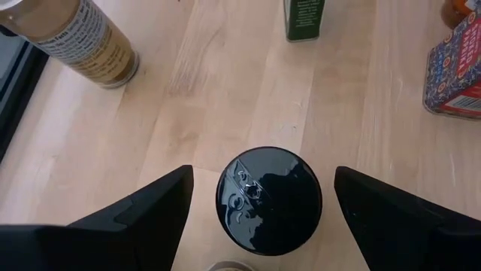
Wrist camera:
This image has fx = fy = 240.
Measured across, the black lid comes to 4.4 cm.
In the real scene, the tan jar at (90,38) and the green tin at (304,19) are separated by 17.9 cm, point to point.
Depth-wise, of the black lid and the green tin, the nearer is the black lid.
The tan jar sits 19.6 cm from the camera.
